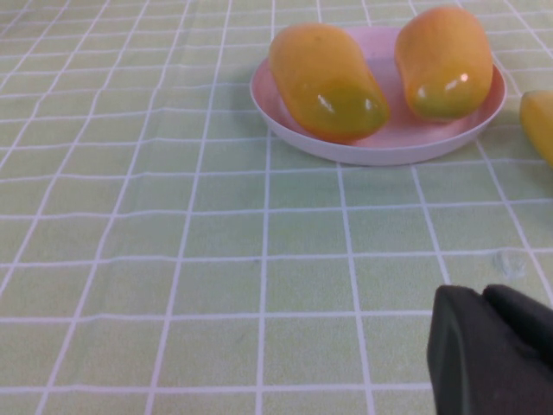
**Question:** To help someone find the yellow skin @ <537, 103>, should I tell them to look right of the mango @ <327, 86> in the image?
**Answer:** yes

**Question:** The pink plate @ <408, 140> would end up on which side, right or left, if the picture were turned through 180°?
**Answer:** left

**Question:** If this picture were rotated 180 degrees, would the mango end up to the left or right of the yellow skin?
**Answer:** right

